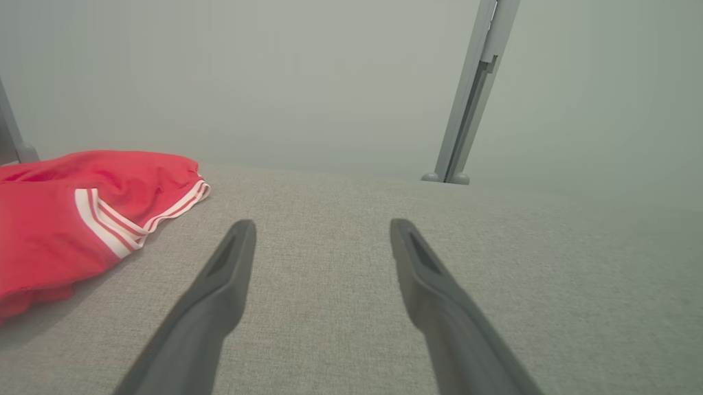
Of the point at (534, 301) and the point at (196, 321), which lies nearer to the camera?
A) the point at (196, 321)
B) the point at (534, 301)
A
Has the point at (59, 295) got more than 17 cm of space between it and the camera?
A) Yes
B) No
A
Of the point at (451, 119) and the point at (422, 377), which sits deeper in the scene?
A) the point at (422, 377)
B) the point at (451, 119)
B
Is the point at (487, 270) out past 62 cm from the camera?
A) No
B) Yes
A
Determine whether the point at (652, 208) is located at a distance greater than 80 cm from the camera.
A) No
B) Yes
A
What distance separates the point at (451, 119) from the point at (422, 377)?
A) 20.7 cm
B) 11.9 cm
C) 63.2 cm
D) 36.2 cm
C
